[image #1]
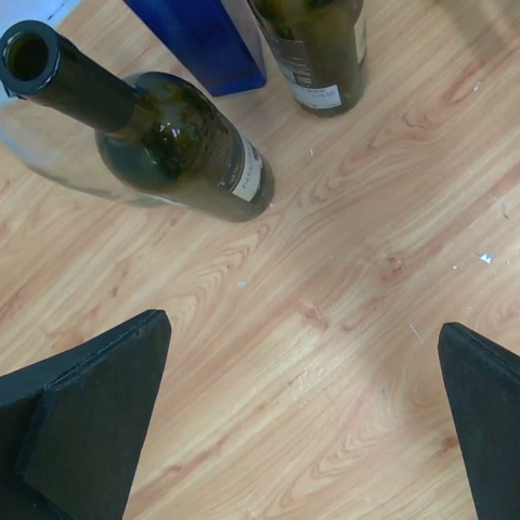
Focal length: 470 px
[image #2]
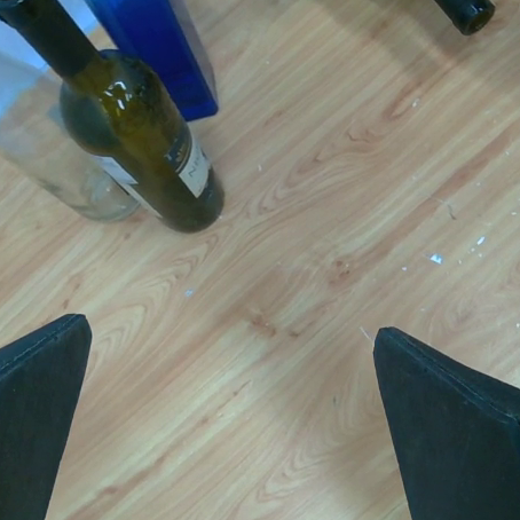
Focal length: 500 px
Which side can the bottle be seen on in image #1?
left
